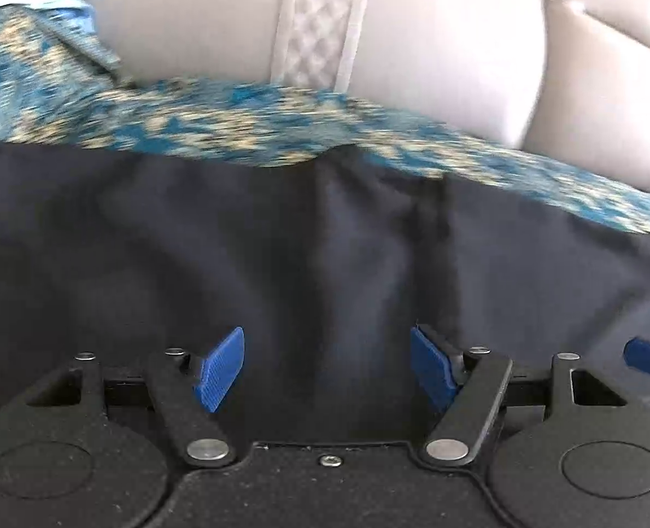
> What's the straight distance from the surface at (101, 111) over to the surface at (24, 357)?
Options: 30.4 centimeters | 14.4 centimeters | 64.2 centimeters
30.4 centimeters
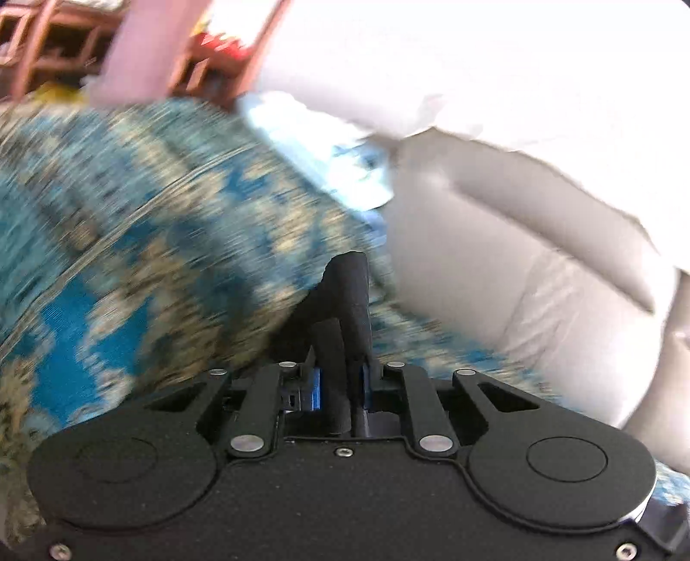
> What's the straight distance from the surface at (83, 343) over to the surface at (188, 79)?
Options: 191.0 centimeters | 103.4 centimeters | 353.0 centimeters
103.4 centimeters
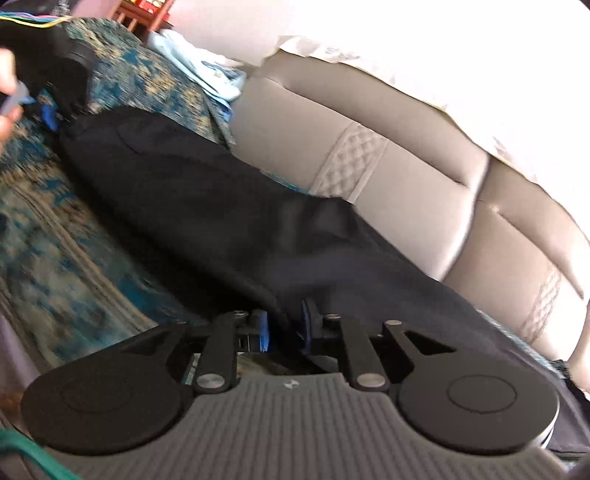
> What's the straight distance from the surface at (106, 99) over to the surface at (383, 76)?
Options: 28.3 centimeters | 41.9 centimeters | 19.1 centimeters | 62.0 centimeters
62.0 centimeters
